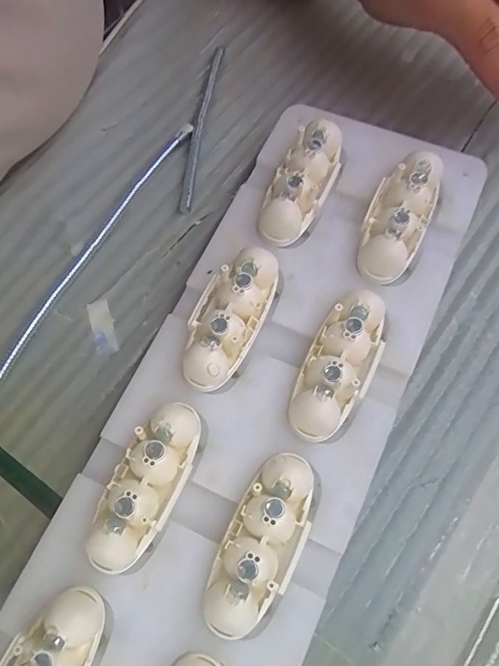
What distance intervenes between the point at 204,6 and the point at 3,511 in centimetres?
30.7

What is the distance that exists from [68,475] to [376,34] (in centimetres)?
29.8

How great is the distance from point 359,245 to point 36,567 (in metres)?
0.181

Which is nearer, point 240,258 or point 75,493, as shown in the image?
point 75,493

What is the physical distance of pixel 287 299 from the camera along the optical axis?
208 mm

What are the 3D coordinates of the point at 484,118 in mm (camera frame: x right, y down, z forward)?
(121, -110, 278)

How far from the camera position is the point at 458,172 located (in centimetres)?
23.5

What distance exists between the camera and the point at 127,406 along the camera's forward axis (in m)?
0.183

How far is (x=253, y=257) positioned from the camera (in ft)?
0.651

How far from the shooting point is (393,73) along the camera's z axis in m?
0.291

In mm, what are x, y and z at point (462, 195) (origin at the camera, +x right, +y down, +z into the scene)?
(93, -59, 229)

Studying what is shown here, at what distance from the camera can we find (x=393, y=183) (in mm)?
222

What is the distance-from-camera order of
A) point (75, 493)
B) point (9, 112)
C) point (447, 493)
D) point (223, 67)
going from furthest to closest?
point (223, 67)
point (9, 112)
point (447, 493)
point (75, 493)

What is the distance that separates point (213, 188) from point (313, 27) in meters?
0.129

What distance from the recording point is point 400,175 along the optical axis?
8.62 inches

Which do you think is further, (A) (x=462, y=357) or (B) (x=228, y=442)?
(A) (x=462, y=357)

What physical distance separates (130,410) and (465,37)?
211mm

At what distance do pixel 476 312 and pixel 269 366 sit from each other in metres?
0.101

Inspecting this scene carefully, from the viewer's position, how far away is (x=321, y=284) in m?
0.209

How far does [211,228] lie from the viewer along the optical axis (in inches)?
9.69

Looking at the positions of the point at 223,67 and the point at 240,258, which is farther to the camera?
the point at 223,67

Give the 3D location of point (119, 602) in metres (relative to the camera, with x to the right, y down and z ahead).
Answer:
(-0.045, 0.093, 0.152)

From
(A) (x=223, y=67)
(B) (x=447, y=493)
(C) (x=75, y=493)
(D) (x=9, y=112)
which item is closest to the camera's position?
(C) (x=75, y=493)
